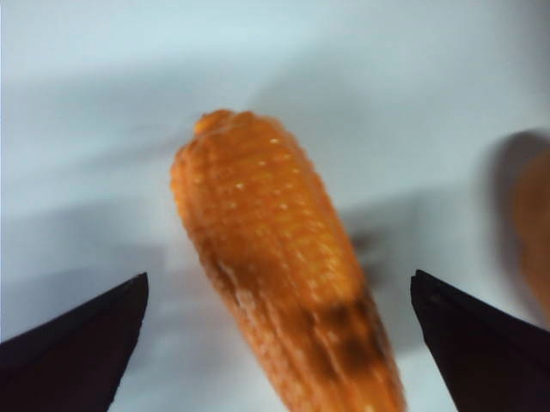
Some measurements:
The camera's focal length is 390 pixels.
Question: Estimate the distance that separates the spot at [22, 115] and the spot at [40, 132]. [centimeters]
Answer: 1.0

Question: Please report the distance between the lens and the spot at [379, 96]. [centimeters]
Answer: 18.2

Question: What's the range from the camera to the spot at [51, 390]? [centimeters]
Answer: 8.3

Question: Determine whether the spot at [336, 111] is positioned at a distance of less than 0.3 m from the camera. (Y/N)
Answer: Y.

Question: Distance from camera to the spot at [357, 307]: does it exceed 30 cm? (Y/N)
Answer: N.

